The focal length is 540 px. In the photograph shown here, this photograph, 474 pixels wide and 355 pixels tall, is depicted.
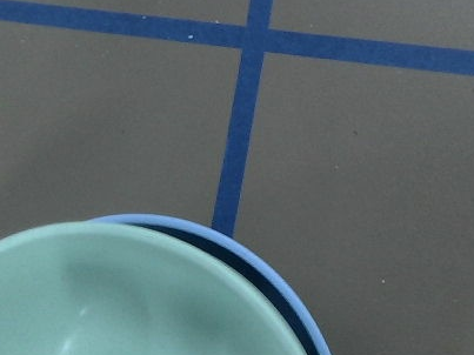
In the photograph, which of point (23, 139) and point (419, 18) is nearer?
point (419, 18)

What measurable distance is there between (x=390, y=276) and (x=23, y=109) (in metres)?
0.179

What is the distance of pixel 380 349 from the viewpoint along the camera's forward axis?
21.4cm

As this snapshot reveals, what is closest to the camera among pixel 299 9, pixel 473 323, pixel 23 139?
pixel 473 323

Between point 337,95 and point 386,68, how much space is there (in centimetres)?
2.3

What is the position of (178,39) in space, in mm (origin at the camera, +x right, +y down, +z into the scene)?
(-26, -61, 241)

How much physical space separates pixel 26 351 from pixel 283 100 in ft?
0.448

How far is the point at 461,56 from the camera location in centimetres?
21.2

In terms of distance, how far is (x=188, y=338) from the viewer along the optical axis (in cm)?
20.1

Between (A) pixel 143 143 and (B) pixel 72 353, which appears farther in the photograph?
(A) pixel 143 143

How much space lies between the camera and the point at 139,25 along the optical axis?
0.245m

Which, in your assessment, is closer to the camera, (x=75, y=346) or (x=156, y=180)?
(x=75, y=346)

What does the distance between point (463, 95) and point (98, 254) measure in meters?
0.152

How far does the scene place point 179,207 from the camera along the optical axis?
0.236m

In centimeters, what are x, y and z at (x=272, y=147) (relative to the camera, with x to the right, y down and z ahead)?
(1.5, -1.3, 22.8)

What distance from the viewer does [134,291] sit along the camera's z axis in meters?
0.199

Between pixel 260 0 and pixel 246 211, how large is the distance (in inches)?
3.59

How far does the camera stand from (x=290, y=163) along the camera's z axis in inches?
8.91

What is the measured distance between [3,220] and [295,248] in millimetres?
134

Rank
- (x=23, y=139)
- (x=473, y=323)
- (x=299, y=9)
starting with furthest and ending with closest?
(x=23, y=139) > (x=299, y=9) > (x=473, y=323)

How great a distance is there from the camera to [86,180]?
0.809 ft

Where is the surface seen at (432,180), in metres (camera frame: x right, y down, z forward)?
(0.078, 0.001, 0.212)

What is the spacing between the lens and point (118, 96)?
0.245 meters
